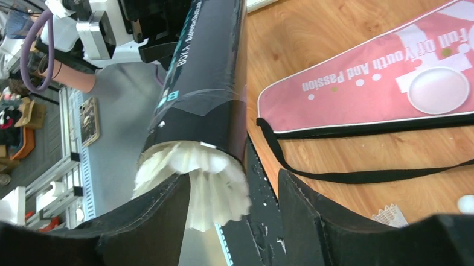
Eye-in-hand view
**With respect to the gripper's fingertips, which is farther: the black tube at pixel (200,110) or the black strap at pixel (365,177)?**
black strap

**which is further from the gripper's fingertips, the shuttlecock at pixel (220,204) or the pink cover at pixel (349,91)? give the object's name.**
pink cover

